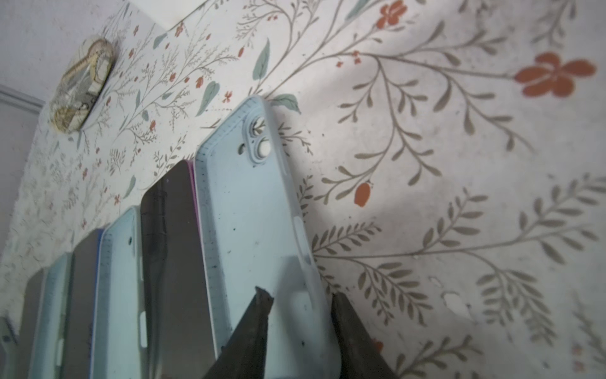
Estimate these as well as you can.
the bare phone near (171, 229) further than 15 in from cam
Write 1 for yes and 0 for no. 0
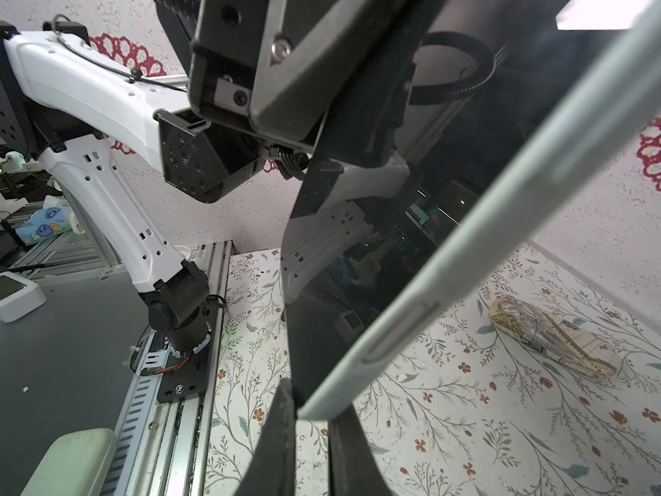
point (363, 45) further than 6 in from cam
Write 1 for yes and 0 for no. 0
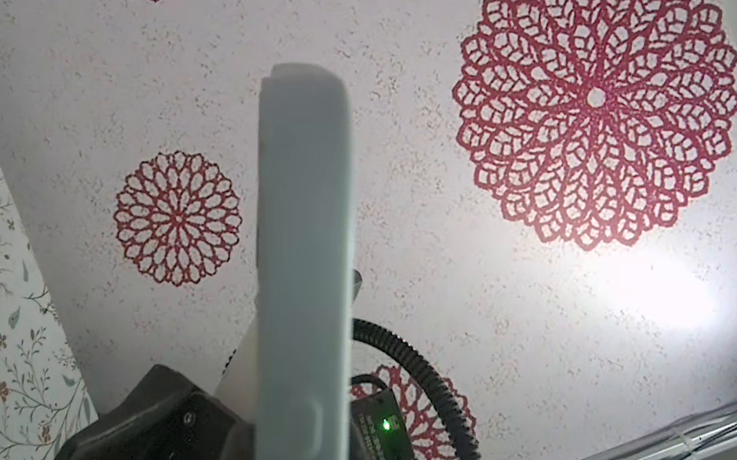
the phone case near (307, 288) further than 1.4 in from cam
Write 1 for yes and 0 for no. 1
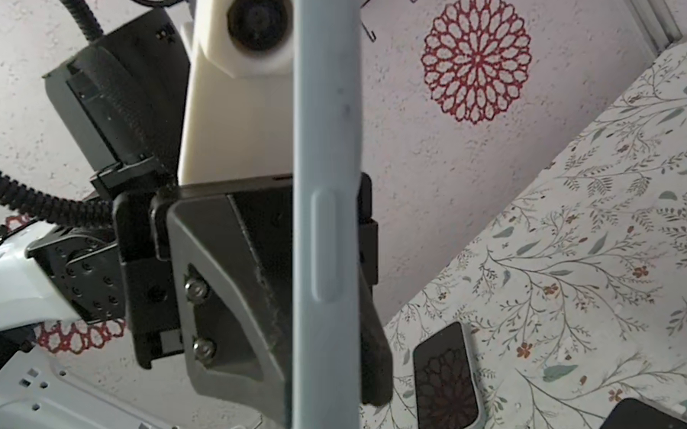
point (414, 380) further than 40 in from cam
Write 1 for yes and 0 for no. 0
